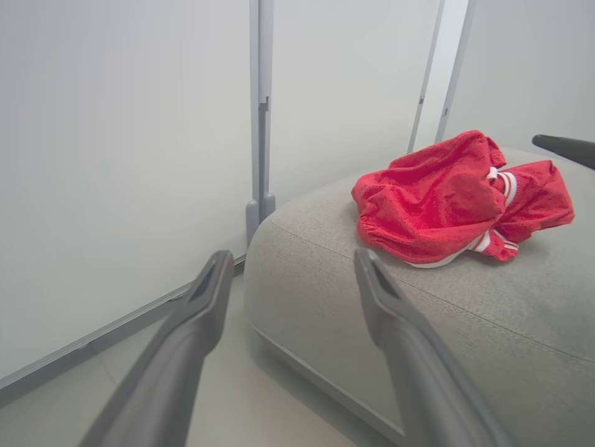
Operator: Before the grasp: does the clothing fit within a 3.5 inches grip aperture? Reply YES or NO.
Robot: NO
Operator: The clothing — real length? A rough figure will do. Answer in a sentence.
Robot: It's 11 inches long.
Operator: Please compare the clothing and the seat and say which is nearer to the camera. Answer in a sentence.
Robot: The seat sits closer.
